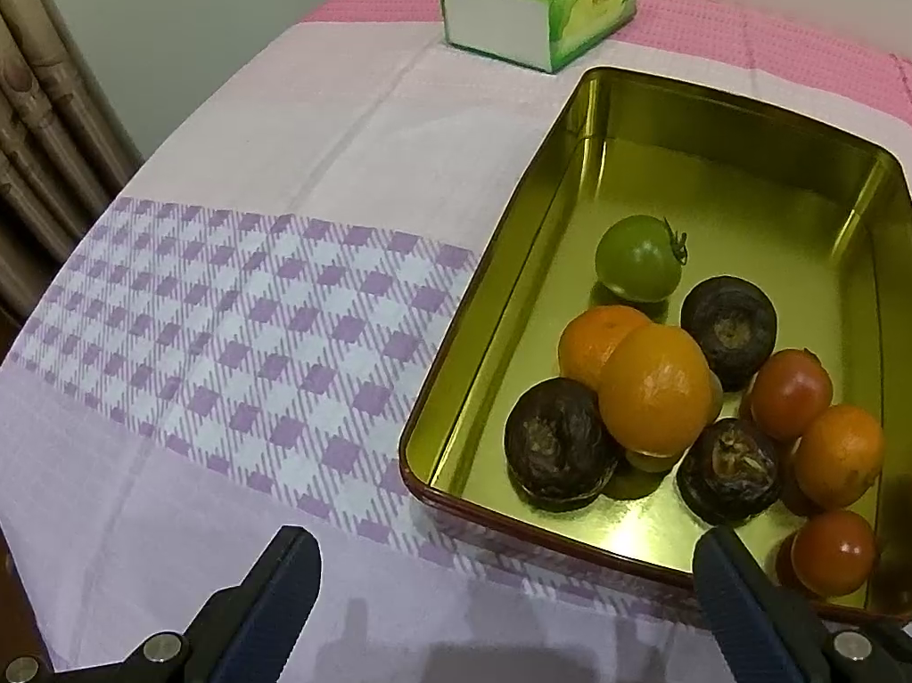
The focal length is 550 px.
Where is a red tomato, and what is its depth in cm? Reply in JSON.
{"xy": [833, 550], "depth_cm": 15.4}
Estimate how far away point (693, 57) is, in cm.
34.5
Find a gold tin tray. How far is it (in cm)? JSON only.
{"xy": [784, 200], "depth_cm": 26.2}
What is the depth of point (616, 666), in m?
0.165
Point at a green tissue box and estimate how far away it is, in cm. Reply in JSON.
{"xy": [537, 4], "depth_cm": 28.9}
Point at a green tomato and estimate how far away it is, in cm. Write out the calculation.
Position in the image: (641, 256)
Edge pixels: (599, 243), (681, 272)
Size in pixels = sqrt((681 - 599)^2 + (272 - 243)^2) = 87 px
True size: about 3.6 cm
Distance = focal length * true size / size in pixels = 550 * 3.6 / 87 = 22.8 cm
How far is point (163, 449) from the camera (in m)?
0.211
